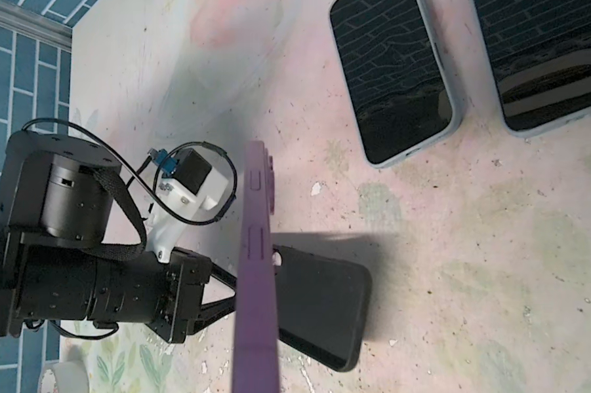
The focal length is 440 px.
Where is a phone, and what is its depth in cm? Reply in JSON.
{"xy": [402, 92], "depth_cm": 33.0}
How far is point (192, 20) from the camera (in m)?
0.557
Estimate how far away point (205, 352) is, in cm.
48.1
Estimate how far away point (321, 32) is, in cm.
40.5
